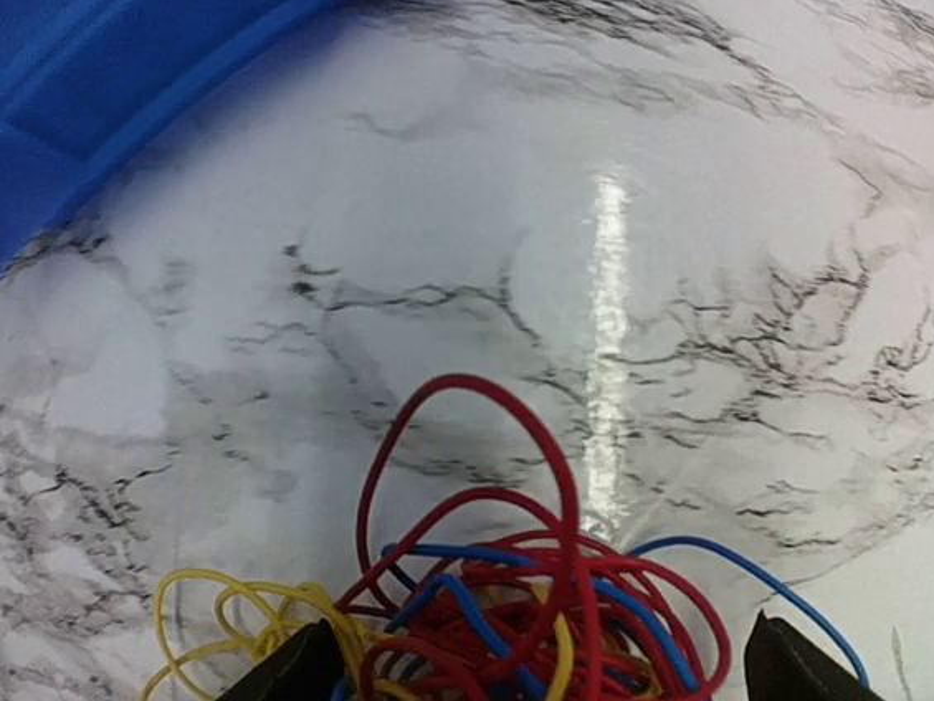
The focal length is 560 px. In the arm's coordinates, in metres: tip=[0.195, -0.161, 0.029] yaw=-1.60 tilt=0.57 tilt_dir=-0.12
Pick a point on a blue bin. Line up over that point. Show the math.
Blue bin: pixel (111, 43)
Spot straight below the gripper: (544, 658)
Offset right in the image ≈ -0.088 m
Offset up in the image ≈ 0.116 m
Image right, in the arm's axes = (cos(yaw), sin(yaw)) = (cos(-1.60), sin(-1.60)) = (-0.029, -1.000)
Image up, in the arm's axes = (-sin(yaw), cos(yaw)) = (1.000, -0.029)
Move = offset right * image right + offset up * image up = -0.088 * (-0.029, -1.000) + 0.116 * (1.000, -0.029) = (0.119, 0.085) m
New position = tip + move = (0.195, -0.161) + (0.119, 0.085) = (0.314, -0.076) m
Length of the move = sqrt(0.119^2 + 0.085^2) = 0.146 m
Lined up before moving (within 0.02 m)? 0.146 >= 0.02, so no
